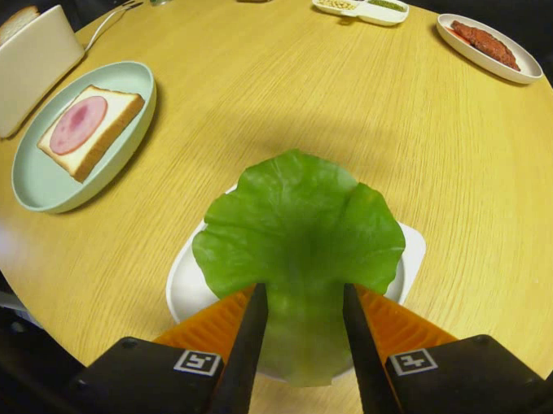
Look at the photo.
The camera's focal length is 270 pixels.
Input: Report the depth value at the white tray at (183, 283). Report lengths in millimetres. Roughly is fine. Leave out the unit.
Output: 178
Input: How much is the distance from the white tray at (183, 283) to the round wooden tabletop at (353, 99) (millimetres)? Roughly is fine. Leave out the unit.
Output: 239
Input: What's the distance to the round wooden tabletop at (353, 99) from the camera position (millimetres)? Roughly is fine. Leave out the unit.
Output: 234
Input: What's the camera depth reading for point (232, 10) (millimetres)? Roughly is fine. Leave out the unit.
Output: 356
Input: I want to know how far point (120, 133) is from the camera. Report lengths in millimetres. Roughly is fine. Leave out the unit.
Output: 235
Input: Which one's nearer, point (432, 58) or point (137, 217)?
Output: point (137, 217)
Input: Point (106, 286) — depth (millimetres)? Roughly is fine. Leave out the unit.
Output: 195
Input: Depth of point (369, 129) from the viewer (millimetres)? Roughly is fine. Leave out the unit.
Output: 218
